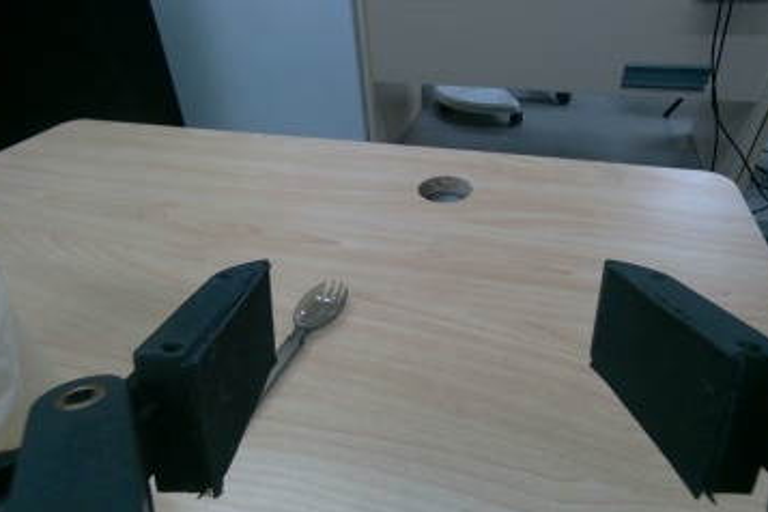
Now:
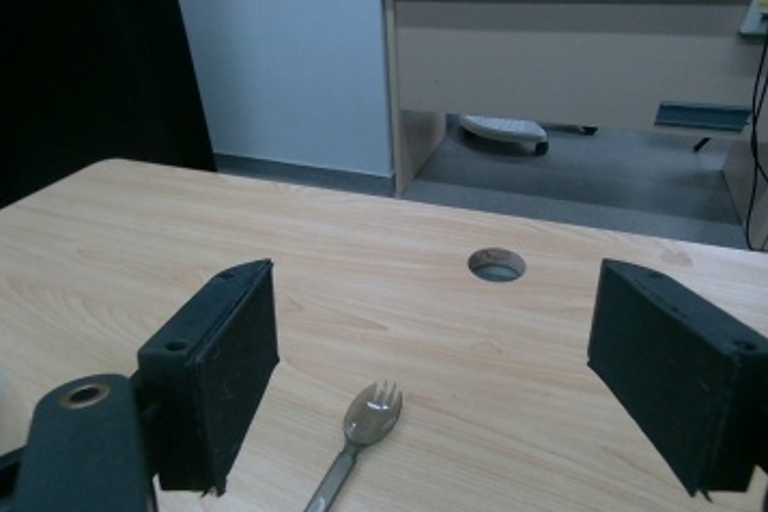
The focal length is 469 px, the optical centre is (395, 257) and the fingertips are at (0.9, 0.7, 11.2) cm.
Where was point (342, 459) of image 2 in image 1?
[291, 341]
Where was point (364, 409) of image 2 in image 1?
[313, 302]
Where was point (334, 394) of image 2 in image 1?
[287, 295]
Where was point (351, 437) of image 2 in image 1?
[300, 324]
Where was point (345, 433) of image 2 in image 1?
[294, 321]
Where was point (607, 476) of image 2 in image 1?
[530, 344]
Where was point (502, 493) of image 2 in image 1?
[434, 360]
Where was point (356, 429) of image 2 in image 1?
[304, 316]
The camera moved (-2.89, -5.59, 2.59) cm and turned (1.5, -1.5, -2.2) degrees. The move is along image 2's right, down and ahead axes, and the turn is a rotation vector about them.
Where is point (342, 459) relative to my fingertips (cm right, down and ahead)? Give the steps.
Match in image 1: (291, 341)
Lens distortion: small
Corrected for the turn = (291, 341) rotated by (-1.5, 1.5, 2.2) degrees = (300, 349)
Parallax in y = 349 − 459 = -110 px
Pixels from centre = 349 − 257 = 92 px
Depth = (focal length × move down − pixels from centre × move ahead) / parallax = (469 × (-5.59) − 92 × 2.59) / (-110) = (-2621.71 − 238.28) / (-110) = -2859.99 / (-110) = 26.0 cm
Right of the camera = (x − centre x) × depth / focal length = (342 − 395) × 26.0 / 469 = -2.9 cm
Down from the camera = (y − centre y) × depth / focal length = (459 − 257) × 26.0 / 469 = 11.2 cm
Offset = (right, down, depth) − fingertips = (-2.9, 11.2, 26.0) − (0.9, 0.7, 11.2) = (-3.8, 10.5, 14.8) cm
If I closed now, would that point be between the fingertips? no
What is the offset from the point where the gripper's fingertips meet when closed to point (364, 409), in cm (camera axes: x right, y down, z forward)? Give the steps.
Match in image 1: (313, 302)
Lens distortion: small
Corrected for the turn = (313, 302) rotated by (-1.5, 1.5, 2.2) degrees = (323, 311)
Parallax in y = 311 − 409 = -98 px
Pixels from centre = 311 − 257 = 54 px
Depth = (focal length × move down − pixels from centre × move ahead) / parallax = (469 × (-5.59) − 54 × 2.59) / (-98) = (-2621.71 − 139.86) / (-98) = -2761.57 / (-98) = 28.2 cm
Right of the camera = (x − centre x) × depth / focal length = (364 − 395) × 28.2 / 469 = -1.9 cm
Down from the camera = (y − centre y) × depth / focal length = (409 − 257) × 28.2 / 469 = 9.1 cm
Offset = (right, down, depth) − fingertips = (-1.9, 9.1, 28.2) − (0.9, 0.7, 11.2) = (-2.8, 8.4, 17.0) cm
If I closed now, would that point be between the fingertips? no
